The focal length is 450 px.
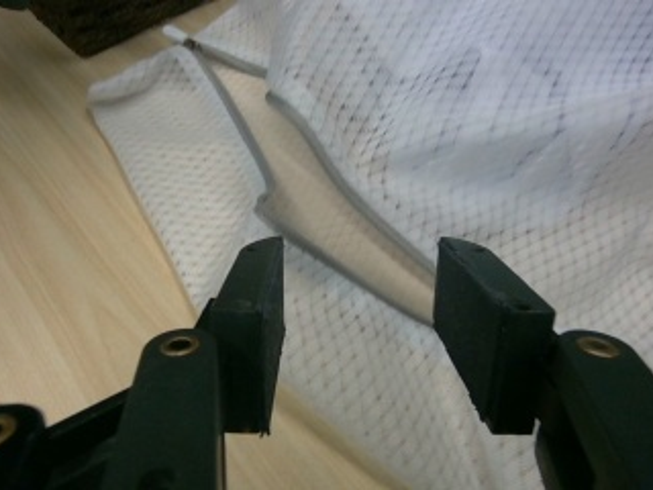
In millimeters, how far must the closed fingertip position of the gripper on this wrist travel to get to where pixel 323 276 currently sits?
85

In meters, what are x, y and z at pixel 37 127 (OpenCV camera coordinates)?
(-0.177, -0.072, 0.268)

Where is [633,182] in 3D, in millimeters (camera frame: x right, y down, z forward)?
(147, -30, 212)

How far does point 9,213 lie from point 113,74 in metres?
0.119

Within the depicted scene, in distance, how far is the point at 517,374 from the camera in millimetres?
73

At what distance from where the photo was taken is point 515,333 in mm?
71

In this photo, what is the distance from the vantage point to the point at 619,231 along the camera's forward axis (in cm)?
21.6

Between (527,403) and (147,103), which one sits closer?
(527,403)

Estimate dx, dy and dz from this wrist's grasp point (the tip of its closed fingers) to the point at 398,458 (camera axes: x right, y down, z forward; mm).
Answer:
(19, 73, 52)

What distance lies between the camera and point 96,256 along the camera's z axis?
0.718 ft

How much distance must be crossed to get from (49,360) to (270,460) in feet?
0.348

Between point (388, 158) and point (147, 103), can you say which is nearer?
point (388, 158)

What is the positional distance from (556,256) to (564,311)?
1.09 inches

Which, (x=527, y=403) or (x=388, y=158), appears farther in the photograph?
(x=388, y=158)

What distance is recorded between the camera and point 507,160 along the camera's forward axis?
20.8cm

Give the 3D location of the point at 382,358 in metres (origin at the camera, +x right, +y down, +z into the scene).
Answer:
(0.023, 0.047, 0.185)

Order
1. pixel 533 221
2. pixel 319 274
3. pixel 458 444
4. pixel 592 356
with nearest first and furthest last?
pixel 592 356
pixel 458 444
pixel 319 274
pixel 533 221

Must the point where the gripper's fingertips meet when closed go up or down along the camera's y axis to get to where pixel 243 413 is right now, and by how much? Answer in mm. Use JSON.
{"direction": "down", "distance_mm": 22}

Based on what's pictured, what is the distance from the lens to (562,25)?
21.6 centimetres

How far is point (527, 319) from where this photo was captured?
0.231 ft

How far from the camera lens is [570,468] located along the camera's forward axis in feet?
0.209

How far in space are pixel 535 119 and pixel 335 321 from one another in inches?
5.13

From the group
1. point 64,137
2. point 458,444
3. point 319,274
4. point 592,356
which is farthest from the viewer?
point 64,137

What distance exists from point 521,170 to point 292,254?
0.115 metres

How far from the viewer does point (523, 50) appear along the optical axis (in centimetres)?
21.5

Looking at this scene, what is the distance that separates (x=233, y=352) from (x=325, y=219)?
0.520 feet

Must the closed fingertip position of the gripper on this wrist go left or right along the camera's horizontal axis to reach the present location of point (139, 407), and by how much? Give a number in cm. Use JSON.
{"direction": "left", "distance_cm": 3.1}
